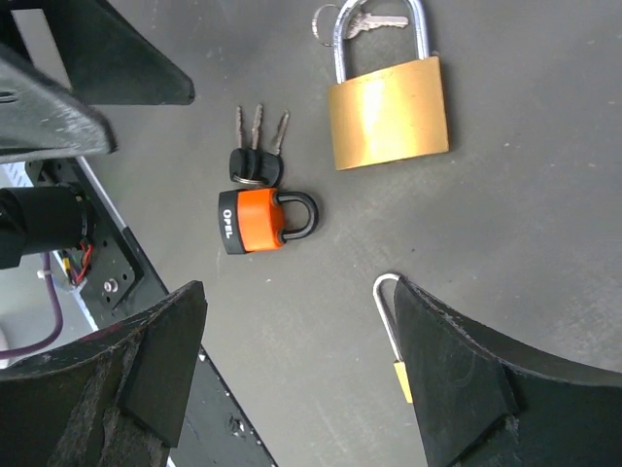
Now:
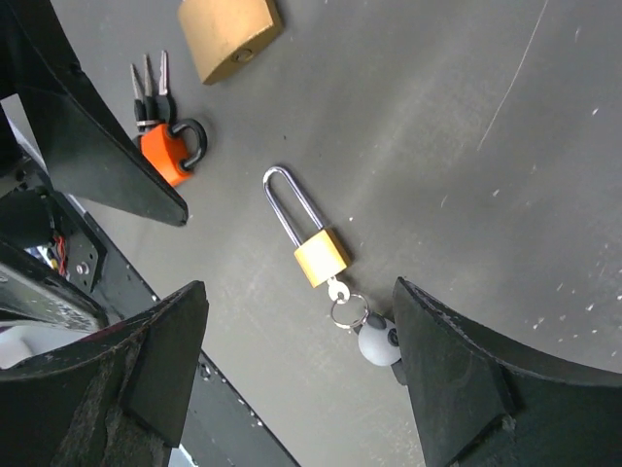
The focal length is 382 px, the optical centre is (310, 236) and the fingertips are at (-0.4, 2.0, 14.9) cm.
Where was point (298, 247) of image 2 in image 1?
[398, 361]
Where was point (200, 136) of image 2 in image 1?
[312, 214]
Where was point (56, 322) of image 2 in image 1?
out of view
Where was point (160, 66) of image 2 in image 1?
[279, 126]
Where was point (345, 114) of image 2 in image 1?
[492, 255]
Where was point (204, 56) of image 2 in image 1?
[350, 149]
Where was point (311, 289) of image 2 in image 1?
[399, 398]
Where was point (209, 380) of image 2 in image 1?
[240, 437]
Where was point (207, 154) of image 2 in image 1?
[313, 233]
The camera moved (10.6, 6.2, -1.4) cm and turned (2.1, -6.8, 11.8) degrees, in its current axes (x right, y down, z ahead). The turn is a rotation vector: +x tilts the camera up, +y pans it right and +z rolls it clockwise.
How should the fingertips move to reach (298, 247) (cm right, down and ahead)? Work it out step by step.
Same point in image 1: (398, 361)
Lens distortion: small
Corrected for the turn = (398, 361) rotated by (-2.1, 6.8, -11.8) degrees = (475, 355)
Disparity in x = 475 - 298 = 177 px
Pixels from centre = 475 - 310 = 165 px
Depth = (focal length * move right - pixels from centre * move ahead) / disparity = (382 * 10.6 - 165 * (-1.4)) / 177 = (4049.2 - (-231)) / 177 = 4280.2 / 177 = 24.2 cm
Right of the camera = (x - centre x) * depth / focal length = (298 - 310) * 24.2 / 382 = -0.8 cm
Down from the camera = (y - centre y) * depth / focal length = (247 - 236) * 24.2 / 382 = 0.7 cm
Offset = (right, down, depth) - fingertips = (-0.8, 0.7, 24.2) - (-0.4, 2.0, 14.9) = (-0.4, -1.3, 9.3) cm
Would the fingertips close on that exact spot? no
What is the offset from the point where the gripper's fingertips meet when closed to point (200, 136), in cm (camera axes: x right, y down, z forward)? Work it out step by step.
Same point in image 1: (312, 214)
Lens distortion: small
Corrected for the turn = (312, 214) rotated by (-2.1, 6.8, -11.8) degrees = (354, 223)
Disparity in x = 354 - 200 = 154 px
Pixels from centre = 354 - 310 = 44 px
Depth = (focal length * move right - pixels from centre * move ahead) / disparity = (382 * 10.6 - 44 * (-1.4)) / 154 = (4049.2 - (-61.6)) / 154 = 4110.8 / 154 = 26.7 cm
Right of the camera = (x - centre x) * depth / focal length = (200 - 310) * 26.7 / 382 = -7.7 cm
Down from the camera = (y - centre y) * depth / focal length = (136 - 236) * 26.7 / 382 = -7.0 cm
Offset = (right, down, depth) - fingertips = (-7.7, -7.0, 26.7) - (-0.4, 2.0, 14.9) = (-7.3, -9.0, 11.8) cm
Would the fingertips close on that exact spot? no
